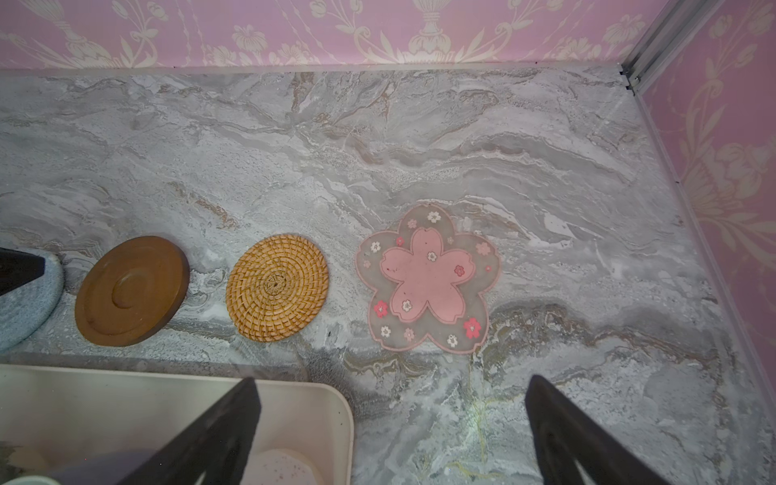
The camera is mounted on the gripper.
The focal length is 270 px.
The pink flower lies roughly 19.8 centimeters from the fingertips.
